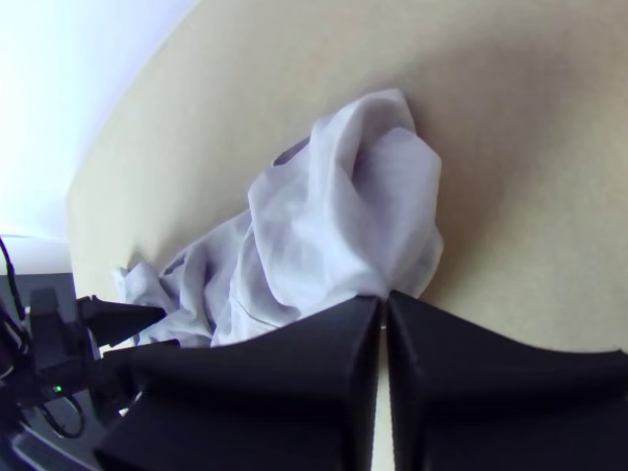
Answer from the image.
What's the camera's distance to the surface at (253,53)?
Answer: Roughly 31.5 cm.
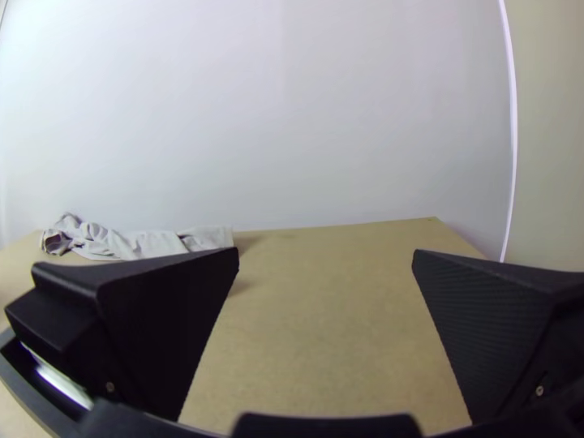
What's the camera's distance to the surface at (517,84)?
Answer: Roughly 48.0 cm.
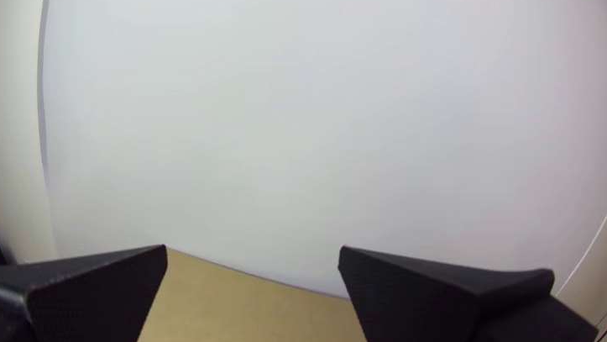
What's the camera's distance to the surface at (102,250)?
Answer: Roughly 65.2 cm.
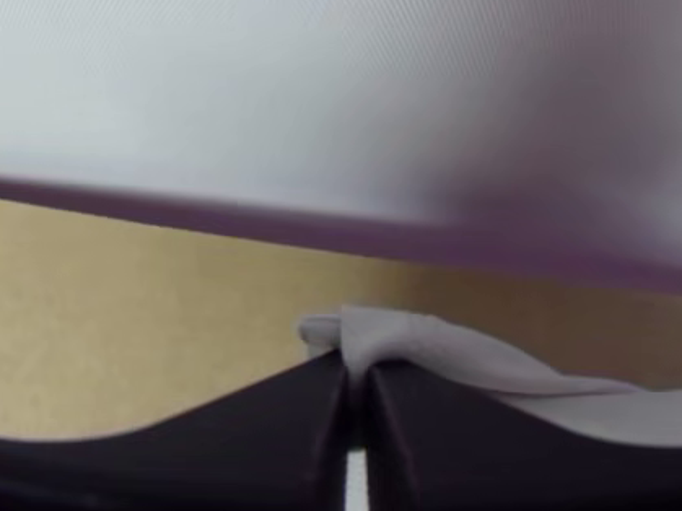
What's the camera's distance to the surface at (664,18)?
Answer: Roughly 10.3 cm.
